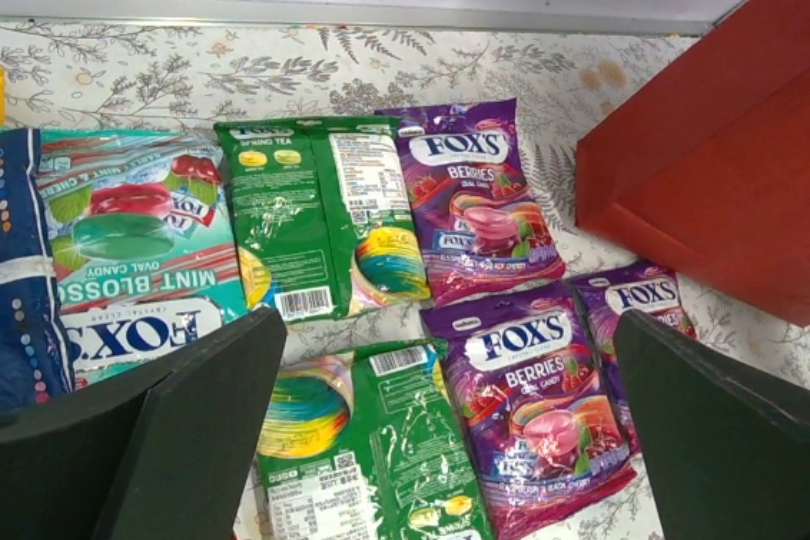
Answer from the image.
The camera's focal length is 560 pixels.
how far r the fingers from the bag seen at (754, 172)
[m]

0.346 meters

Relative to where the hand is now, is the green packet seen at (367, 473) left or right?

left

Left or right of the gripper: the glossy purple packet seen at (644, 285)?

right

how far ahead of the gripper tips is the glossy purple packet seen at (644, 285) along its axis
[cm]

22.2 centimeters

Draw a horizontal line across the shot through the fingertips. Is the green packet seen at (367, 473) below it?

yes

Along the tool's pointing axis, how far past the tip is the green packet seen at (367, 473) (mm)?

29 millimeters

